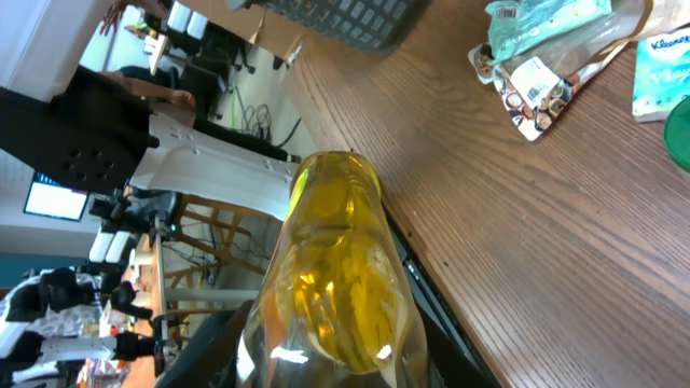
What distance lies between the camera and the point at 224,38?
3.576 meters

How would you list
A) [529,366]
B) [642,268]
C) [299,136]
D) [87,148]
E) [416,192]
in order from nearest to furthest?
[87,148] → [642,268] → [529,366] → [416,192] → [299,136]

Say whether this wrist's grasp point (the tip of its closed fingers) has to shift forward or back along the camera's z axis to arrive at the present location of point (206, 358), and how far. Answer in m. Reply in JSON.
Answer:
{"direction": "back", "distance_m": 0.026}

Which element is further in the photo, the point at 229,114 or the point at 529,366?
the point at 229,114

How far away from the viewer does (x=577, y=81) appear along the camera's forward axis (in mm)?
362

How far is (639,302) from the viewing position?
308 mm

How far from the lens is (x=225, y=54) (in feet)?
11.961

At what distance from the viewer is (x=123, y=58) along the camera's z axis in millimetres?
3389

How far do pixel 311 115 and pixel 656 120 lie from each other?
2.010ft

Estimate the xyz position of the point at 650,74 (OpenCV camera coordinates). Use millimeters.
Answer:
(279, -106, 313)

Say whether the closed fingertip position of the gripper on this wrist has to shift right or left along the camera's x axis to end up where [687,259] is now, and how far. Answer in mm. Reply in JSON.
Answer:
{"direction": "right", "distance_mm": 290}

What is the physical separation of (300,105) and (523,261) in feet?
2.045

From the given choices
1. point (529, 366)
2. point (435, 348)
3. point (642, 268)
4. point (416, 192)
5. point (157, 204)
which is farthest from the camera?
point (157, 204)

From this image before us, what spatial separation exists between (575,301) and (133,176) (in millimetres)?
442

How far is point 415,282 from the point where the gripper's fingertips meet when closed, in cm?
42.3

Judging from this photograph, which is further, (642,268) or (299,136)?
(299,136)

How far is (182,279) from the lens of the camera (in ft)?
9.665

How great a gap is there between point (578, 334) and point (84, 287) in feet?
3.609

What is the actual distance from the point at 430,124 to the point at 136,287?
166.5cm

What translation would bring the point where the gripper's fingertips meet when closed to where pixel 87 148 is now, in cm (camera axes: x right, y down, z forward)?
(-20.8, -7.1, 18.9)

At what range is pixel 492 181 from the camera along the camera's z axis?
438 millimetres

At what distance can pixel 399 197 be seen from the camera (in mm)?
550

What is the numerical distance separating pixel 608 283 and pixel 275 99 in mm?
2777

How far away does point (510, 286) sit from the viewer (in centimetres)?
39.5

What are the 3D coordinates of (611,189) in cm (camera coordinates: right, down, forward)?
(26.6, -0.3, 34.1)

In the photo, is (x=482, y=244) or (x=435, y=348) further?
(x=482, y=244)

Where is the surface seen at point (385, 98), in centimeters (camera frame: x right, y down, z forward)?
(7.7, -16.7, 62.3)
